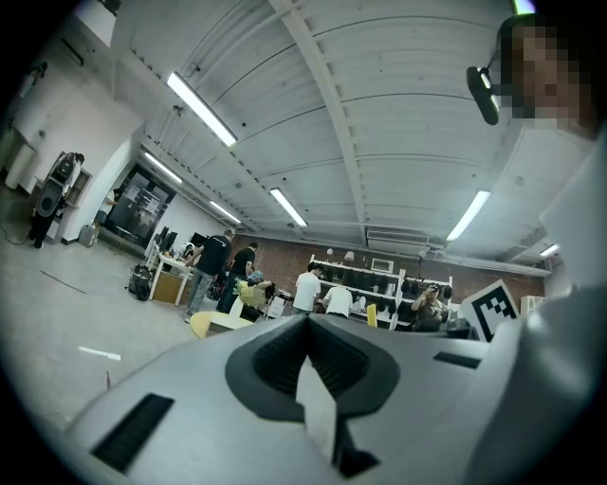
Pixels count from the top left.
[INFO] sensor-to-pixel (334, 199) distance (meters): 2.75
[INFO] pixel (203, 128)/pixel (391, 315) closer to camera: pixel (203, 128)
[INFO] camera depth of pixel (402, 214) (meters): 2.42
